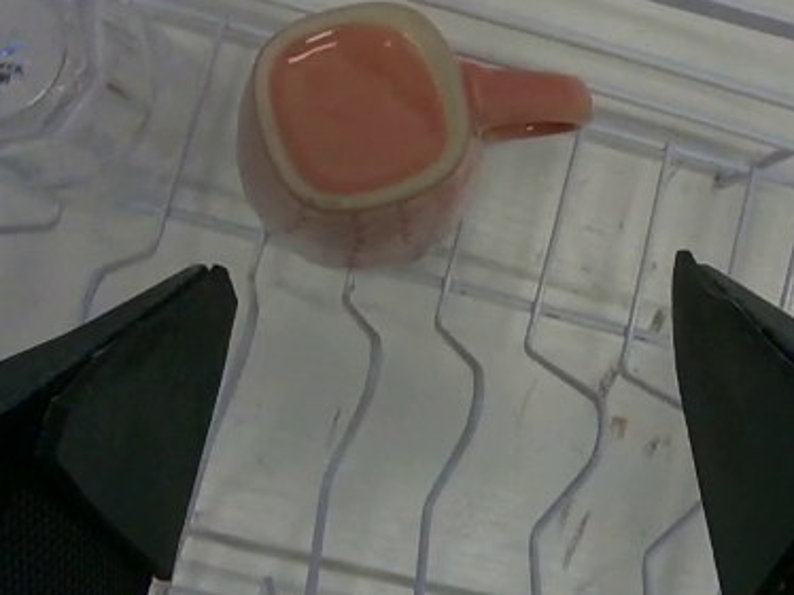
Question: How much more forward travel do the fingers need to be level with the orange cup? A rough figure will do.
Answer: Estimated 5 cm.

